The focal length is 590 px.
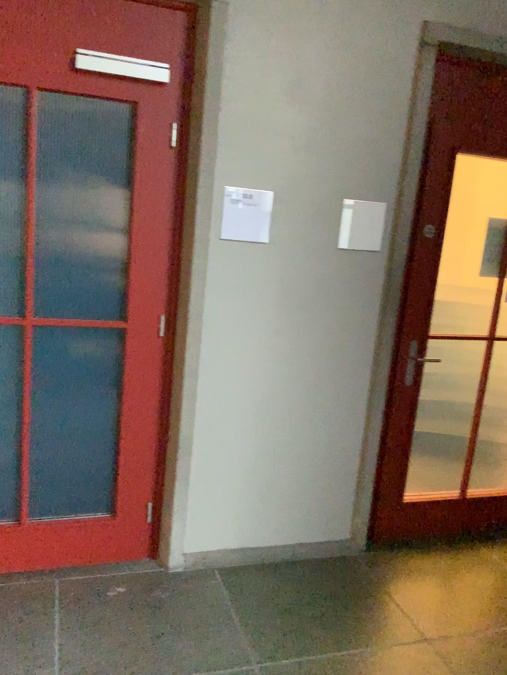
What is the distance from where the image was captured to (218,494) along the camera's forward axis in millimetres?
2703

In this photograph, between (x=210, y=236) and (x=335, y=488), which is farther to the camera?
(x=335, y=488)

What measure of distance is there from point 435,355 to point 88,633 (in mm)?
1990

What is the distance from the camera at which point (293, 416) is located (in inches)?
108

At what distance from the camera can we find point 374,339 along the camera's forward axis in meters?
2.77

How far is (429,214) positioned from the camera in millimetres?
2789

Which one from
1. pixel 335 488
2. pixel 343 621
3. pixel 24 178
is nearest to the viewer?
pixel 24 178

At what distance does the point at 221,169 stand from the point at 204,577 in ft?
5.83

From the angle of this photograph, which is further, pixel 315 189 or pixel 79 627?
pixel 315 189

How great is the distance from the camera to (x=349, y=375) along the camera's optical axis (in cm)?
277

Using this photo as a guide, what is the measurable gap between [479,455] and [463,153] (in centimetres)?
157

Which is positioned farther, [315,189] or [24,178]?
[315,189]

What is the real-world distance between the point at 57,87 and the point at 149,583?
206cm

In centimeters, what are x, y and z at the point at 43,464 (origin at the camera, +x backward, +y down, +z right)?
(-250, 54, -89)

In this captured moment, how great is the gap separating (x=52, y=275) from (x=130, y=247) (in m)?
0.33

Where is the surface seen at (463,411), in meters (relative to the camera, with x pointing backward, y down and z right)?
(-3.10, 0.39, 1.10)

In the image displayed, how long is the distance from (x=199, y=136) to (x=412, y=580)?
2.20m

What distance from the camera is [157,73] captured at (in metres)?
2.28

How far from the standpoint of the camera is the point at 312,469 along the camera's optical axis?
2825 mm

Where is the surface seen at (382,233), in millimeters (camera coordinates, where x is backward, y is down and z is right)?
(-2671, -470, 584)

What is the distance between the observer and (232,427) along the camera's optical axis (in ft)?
8.70

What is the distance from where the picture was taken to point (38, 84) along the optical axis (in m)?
2.15

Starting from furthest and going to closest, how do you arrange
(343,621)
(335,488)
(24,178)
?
(335,488) > (343,621) > (24,178)
